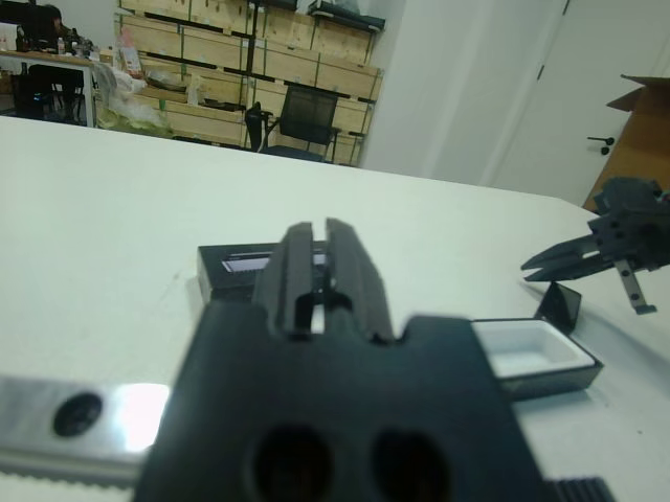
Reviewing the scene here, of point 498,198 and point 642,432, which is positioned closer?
point 642,432

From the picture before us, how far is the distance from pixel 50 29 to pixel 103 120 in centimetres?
82.9

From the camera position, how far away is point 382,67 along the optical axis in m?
2.539

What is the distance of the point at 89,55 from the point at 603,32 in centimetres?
396.9

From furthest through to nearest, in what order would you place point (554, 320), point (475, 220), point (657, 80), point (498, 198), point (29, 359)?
point (657, 80) → point (498, 198) → point (475, 220) → point (554, 320) → point (29, 359)

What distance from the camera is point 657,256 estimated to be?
240mm

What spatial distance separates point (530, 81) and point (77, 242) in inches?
134.34

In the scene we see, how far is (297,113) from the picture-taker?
93.06 inches

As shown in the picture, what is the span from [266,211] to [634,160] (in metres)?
2.364

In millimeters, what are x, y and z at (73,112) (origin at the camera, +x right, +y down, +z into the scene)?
(-2059, -1192, 2588)

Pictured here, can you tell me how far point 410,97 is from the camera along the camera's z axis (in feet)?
8.445

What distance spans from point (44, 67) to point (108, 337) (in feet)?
11.366

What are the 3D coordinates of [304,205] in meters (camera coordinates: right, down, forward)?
(-0.016, -0.062, 0.407)

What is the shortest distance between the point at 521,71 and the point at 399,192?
2.894 meters

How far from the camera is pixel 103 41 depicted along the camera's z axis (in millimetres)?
2588

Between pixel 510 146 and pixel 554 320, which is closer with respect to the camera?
pixel 554 320

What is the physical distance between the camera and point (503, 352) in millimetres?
205

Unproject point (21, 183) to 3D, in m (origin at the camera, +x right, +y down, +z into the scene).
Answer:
(-0.300, -0.070, 0.308)

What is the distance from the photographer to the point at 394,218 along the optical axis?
43.5cm

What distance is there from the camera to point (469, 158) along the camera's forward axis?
2841 mm

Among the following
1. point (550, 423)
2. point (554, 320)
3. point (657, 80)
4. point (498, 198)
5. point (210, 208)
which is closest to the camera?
point (550, 423)

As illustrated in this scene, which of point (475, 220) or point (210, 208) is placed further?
point (475, 220)

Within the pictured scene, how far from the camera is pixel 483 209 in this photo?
1.878ft
